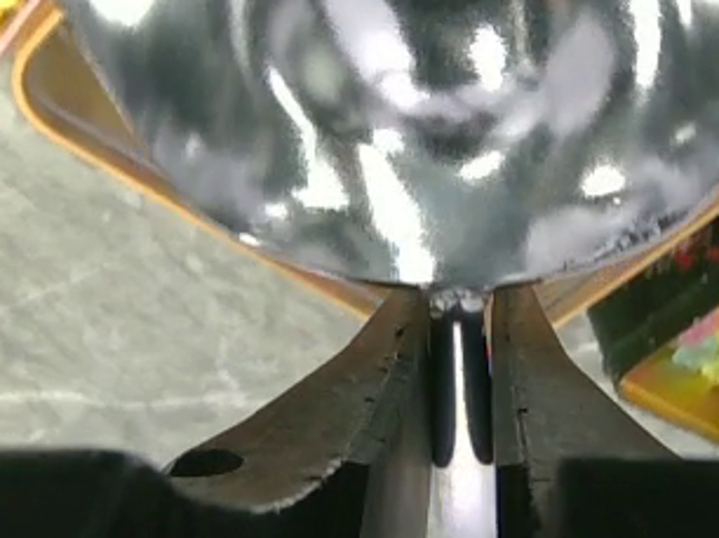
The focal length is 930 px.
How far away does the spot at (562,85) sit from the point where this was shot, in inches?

Approximately 3.4 inches.

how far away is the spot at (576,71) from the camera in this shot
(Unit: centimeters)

About 8.4 centimeters from the camera.

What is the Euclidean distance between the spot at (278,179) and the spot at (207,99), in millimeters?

11 millimeters

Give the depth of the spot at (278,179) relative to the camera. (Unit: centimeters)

It's 9.4 centimeters away.

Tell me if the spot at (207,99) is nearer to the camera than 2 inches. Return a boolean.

False

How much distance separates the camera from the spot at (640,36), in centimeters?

About 8.2 centimeters from the camera.

